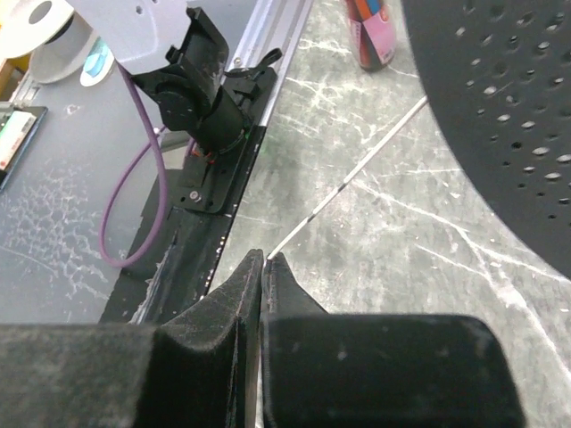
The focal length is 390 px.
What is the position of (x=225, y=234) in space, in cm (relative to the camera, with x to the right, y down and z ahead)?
(-6.4, 2.2, 41.0)

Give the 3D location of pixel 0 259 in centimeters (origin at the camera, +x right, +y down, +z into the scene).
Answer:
(-40.1, 6.5, 53.4)

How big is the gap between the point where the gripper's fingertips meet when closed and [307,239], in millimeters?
227

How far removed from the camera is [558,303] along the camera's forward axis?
0.278m

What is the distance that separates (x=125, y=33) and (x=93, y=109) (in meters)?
0.344

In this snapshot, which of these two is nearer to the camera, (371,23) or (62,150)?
(371,23)

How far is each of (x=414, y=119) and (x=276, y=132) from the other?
151mm

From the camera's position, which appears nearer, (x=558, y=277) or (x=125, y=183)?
(x=558, y=277)

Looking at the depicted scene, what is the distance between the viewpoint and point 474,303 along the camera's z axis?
29.9 cm

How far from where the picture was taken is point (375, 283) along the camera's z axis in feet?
1.092

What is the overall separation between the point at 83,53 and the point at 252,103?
1.327ft

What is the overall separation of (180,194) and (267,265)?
0.342 metres

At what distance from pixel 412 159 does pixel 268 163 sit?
15.3cm

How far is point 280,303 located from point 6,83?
236.0 centimetres

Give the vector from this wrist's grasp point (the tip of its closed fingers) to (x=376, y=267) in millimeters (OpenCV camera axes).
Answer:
(87, 29, 188)

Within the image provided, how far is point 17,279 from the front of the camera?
503mm

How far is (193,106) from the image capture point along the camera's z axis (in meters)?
0.359

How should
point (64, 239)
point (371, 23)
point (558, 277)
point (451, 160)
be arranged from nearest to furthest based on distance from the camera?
point (558, 277)
point (451, 160)
point (371, 23)
point (64, 239)

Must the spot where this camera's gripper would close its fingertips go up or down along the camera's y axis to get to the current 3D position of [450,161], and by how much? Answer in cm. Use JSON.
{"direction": "up", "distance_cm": 6.5}

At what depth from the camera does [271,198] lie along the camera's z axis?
0.408 meters

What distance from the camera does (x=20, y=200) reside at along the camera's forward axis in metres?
0.573

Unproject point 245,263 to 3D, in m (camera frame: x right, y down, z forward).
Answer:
(-0.013, 0.017, 0.130)

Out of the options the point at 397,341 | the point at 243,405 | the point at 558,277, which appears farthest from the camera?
the point at 558,277

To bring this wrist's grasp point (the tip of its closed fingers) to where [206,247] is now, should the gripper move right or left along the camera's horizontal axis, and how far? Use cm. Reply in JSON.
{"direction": "left", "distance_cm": 7.7}

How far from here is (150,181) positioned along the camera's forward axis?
48.4 centimetres

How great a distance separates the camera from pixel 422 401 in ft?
0.097

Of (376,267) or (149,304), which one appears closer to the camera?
(376,267)
